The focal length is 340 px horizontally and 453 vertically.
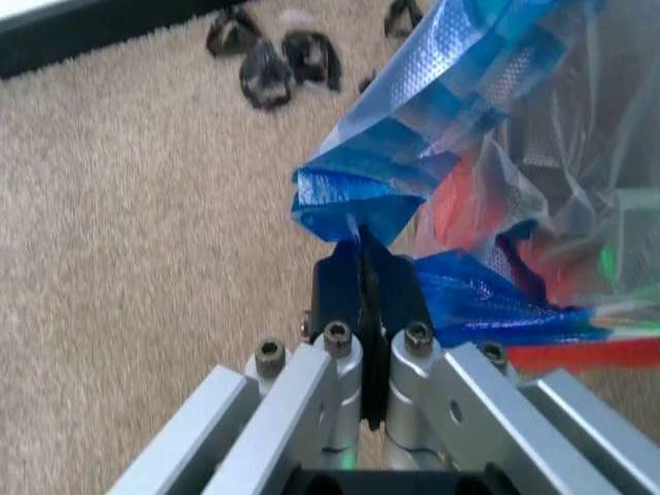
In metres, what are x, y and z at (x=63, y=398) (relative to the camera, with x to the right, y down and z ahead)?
(-0.239, 0.102, 0.297)

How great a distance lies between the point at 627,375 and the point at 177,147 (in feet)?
1.502

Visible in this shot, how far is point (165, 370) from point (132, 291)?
7.0cm

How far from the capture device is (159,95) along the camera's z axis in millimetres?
380

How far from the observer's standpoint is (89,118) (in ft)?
1.234

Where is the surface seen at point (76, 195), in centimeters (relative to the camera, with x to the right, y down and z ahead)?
(-26.9, -4.1, 35.2)

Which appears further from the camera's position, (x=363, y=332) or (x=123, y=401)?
(x=123, y=401)

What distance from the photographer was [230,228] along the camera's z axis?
0.335 metres

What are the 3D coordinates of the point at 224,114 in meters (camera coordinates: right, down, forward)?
(-0.117, -0.110, 0.370)

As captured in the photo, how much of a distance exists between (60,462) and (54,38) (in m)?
0.338

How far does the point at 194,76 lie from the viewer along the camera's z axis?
1.262ft

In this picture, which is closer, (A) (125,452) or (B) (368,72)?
(A) (125,452)

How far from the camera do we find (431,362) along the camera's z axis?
0.289 ft

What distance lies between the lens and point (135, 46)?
397 mm

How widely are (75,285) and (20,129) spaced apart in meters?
0.172

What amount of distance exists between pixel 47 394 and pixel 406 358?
35.4cm

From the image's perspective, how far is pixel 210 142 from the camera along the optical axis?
36.2 centimetres

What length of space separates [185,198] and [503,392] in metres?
0.339

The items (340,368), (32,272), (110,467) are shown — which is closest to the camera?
(340,368)

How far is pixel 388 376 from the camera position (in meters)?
0.097

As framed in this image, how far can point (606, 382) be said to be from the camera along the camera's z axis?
0.288 m

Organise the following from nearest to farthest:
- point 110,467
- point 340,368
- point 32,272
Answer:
1. point 340,368
2. point 110,467
3. point 32,272

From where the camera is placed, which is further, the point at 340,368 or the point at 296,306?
the point at 296,306
